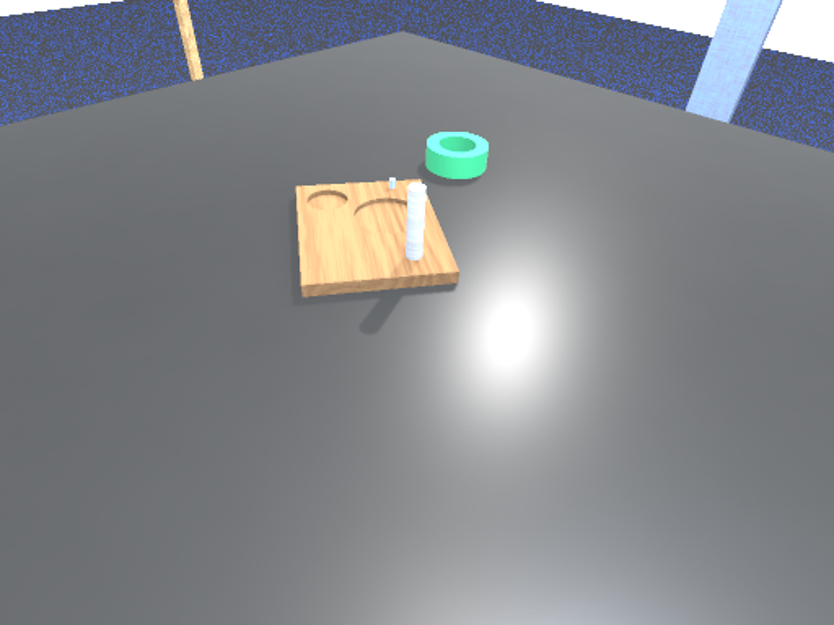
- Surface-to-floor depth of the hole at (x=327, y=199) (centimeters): 0.4 cm
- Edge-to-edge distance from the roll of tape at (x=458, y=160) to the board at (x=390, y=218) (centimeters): 3.0 cm
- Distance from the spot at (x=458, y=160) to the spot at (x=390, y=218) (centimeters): 9.3 cm
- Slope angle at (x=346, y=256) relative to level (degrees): 0°
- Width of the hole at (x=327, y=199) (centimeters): 3.0 cm
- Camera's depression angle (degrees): 41°
